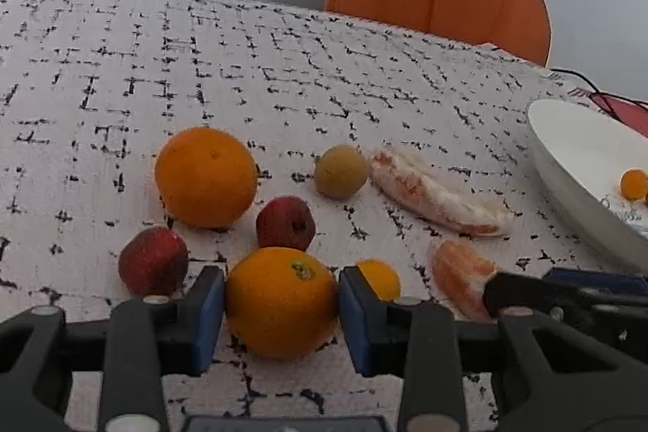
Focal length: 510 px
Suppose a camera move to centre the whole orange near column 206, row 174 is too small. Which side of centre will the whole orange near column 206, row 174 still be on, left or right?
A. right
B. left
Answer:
B.
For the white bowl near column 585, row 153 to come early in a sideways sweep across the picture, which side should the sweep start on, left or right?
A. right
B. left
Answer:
A.
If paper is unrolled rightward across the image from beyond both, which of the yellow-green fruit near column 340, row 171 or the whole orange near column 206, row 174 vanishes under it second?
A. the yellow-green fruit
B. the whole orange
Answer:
A.
